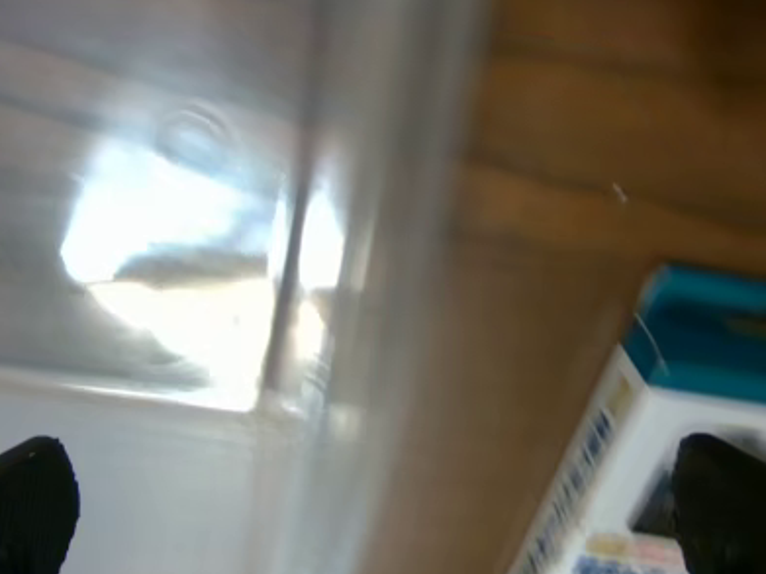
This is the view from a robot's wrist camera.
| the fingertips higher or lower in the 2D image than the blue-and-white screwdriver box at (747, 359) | lower |
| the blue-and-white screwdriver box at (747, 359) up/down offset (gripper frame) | down by 2.2 cm |
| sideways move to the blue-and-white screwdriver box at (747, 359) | right by 10.1 cm |
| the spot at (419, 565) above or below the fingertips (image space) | below |
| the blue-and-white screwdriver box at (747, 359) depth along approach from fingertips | 6.8 cm |
